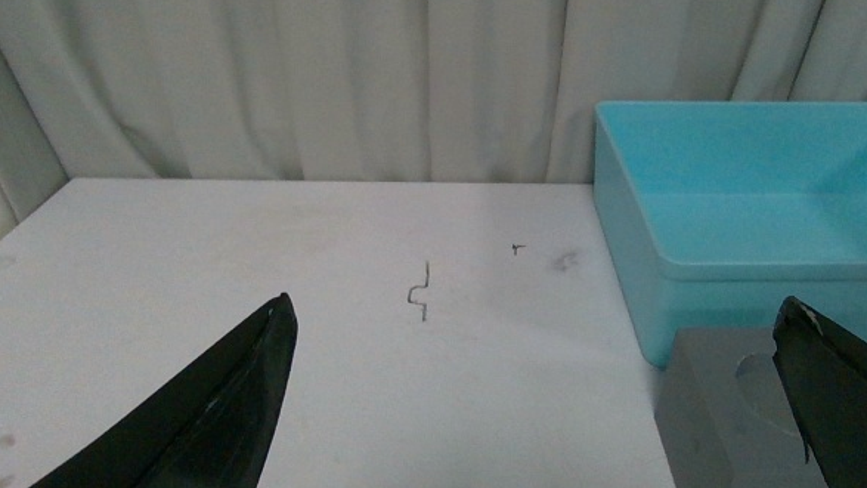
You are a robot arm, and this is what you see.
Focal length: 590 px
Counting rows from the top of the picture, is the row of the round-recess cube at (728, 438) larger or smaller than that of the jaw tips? Larger
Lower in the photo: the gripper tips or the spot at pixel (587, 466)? The spot at pixel (587, 466)
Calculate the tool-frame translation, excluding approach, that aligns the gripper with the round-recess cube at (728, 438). Right: 11.4 cm, then down: 17.6 cm
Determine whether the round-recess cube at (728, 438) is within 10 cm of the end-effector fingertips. Nope
